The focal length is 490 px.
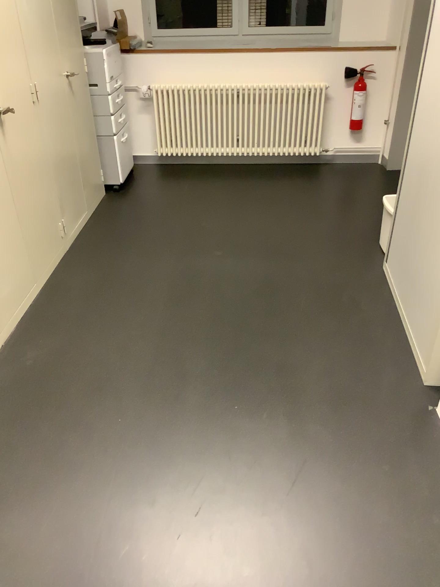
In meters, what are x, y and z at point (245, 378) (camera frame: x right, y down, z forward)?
(0.11, 0.39, 2.09)

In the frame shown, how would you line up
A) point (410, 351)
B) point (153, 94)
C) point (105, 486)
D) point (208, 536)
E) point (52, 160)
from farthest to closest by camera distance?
point (153, 94) → point (52, 160) → point (410, 351) → point (105, 486) → point (208, 536)

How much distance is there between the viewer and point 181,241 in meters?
3.21

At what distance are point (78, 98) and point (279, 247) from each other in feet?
5.65

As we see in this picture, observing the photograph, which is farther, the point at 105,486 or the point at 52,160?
the point at 52,160

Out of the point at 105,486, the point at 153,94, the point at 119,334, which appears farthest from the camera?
the point at 153,94

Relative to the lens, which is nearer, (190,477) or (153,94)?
(190,477)

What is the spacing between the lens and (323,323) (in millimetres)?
2412

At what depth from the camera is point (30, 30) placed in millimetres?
2502

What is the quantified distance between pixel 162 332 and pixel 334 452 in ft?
3.28

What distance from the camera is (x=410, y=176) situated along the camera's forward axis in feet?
7.89

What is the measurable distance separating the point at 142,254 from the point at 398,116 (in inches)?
65.4

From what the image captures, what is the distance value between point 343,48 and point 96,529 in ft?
13.6

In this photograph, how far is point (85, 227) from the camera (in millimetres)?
3412

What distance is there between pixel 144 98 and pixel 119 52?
0.49 meters

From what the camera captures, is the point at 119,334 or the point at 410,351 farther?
the point at 119,334

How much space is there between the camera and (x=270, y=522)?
152 cm

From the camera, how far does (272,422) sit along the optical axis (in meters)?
1.88

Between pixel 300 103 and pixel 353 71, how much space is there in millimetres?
504

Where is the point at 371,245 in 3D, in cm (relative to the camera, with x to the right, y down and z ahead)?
(97, -27, 311)

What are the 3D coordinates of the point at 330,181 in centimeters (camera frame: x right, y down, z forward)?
(94, -90, 412)

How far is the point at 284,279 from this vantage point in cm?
277

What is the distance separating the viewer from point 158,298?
2629 mm
